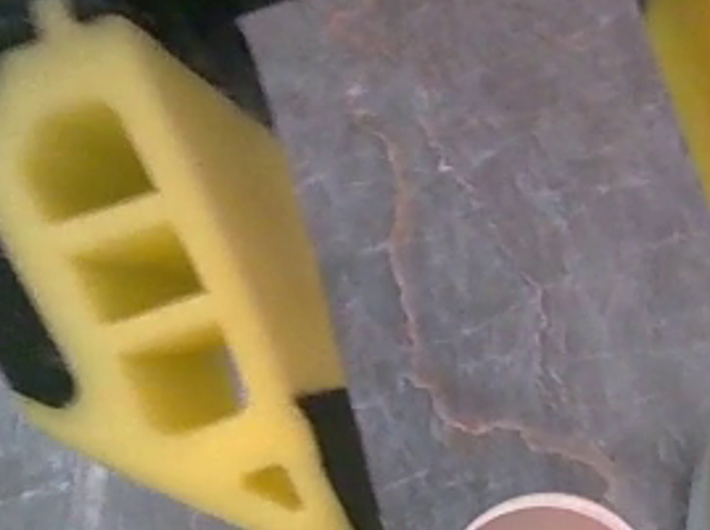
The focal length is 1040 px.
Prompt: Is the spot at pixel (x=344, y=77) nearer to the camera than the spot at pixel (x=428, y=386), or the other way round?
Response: the spot at pixel (x=428, y=386)

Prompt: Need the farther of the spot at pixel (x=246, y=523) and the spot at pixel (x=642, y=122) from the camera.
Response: the spot at pixel (x=642, y=122)

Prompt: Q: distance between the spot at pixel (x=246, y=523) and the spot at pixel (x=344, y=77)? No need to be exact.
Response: 23 cm

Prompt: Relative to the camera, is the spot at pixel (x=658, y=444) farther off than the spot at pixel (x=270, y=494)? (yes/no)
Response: yes

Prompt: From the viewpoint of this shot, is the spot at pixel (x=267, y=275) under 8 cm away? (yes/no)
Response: no

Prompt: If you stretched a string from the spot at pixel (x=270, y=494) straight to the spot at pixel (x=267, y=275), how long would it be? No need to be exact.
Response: 2 cm

